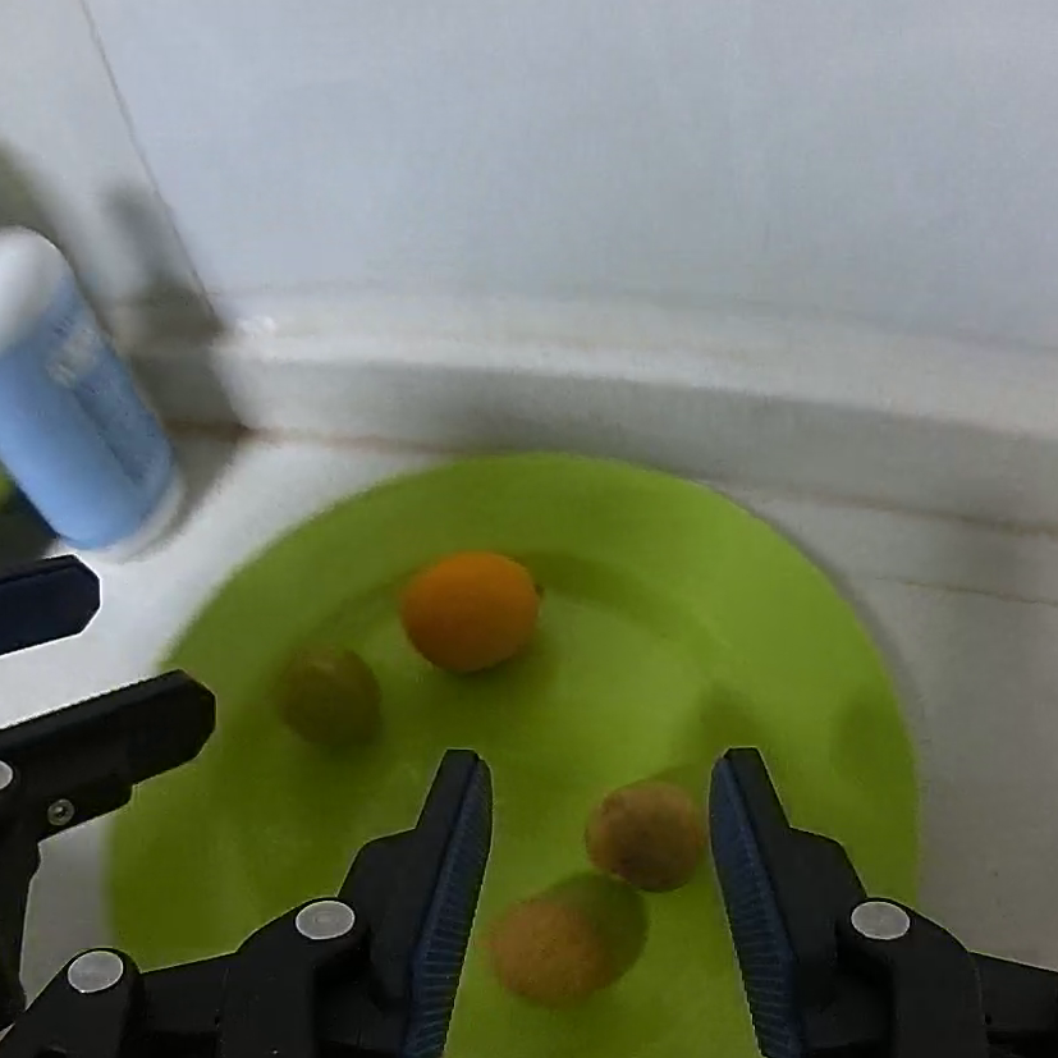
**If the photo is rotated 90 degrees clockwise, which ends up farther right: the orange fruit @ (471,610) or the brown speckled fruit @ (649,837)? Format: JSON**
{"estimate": "the orange fruit"}

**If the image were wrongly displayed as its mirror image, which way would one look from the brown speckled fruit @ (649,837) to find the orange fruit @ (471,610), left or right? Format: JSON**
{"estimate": "right"}

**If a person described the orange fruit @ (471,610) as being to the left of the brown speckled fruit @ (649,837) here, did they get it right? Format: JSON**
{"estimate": "yes"}

